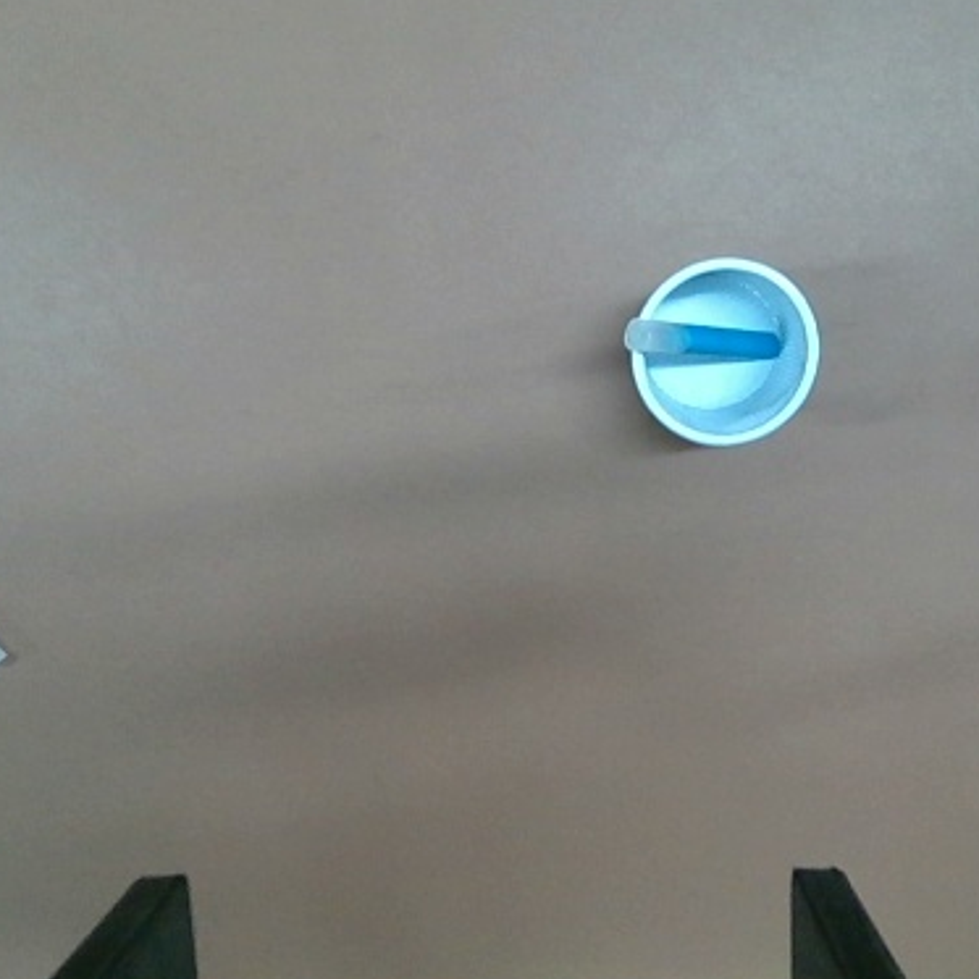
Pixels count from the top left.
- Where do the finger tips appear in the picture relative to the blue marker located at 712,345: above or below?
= below
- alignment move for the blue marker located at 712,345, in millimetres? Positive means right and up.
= (92, 106)
